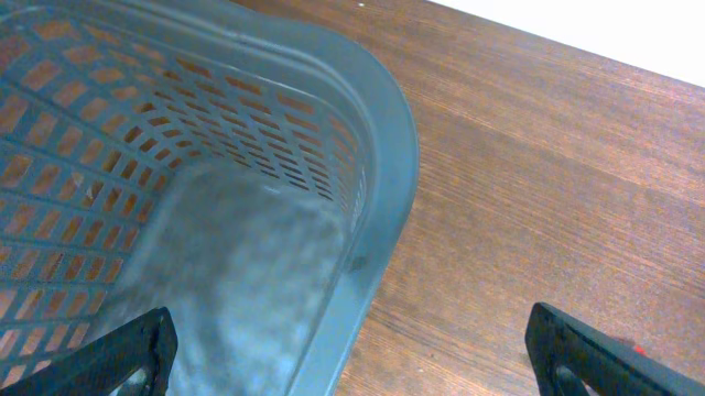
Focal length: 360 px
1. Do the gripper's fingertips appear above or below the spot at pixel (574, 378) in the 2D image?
above
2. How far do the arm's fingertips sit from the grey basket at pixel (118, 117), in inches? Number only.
13.7
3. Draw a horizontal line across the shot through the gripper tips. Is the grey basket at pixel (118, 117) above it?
yes
